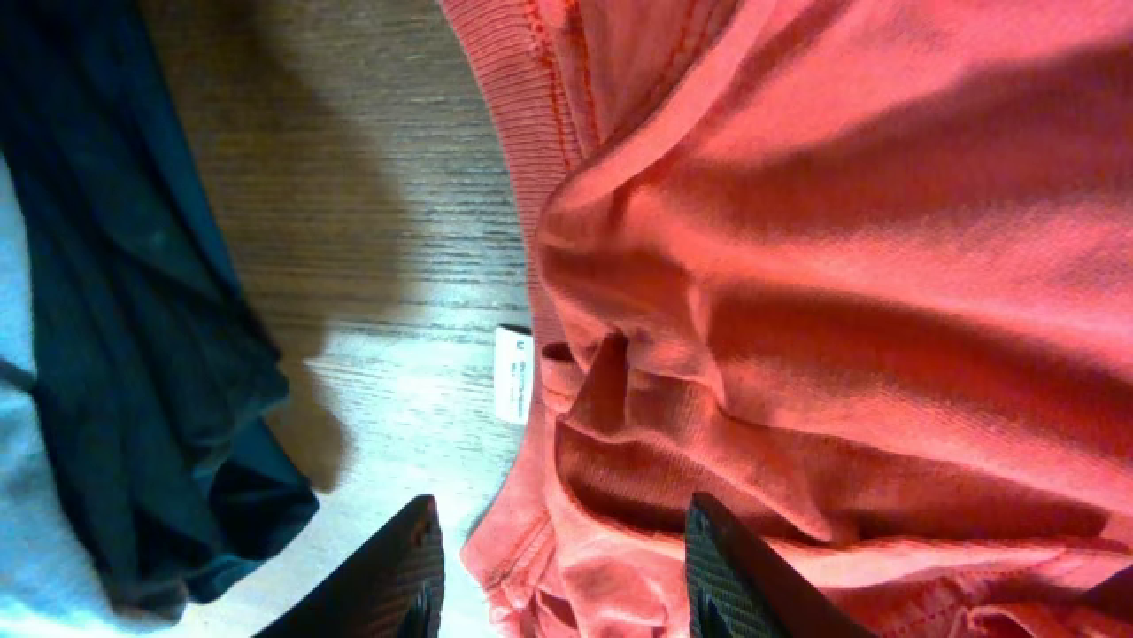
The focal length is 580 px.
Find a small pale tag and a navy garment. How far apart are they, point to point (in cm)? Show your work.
Small pale tag: pixel (514, 342), depth ≈ 15.6 cm
Navy garment: pixel (186, 497), depth ≈ 14.6 cm
Difference across the image ≈ 9.2 cm
Depth difference = 15.6 - 14.6 = 1.0 cm
Straight-line distance = √(difference across the image² + depth difference²) = √(9.2² + 1.0²) = 9.3 cm
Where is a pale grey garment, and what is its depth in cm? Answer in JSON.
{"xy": [53, 599], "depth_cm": 12.5}
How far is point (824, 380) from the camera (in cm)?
11.3
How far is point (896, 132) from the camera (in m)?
0.096
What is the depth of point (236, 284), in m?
0.171
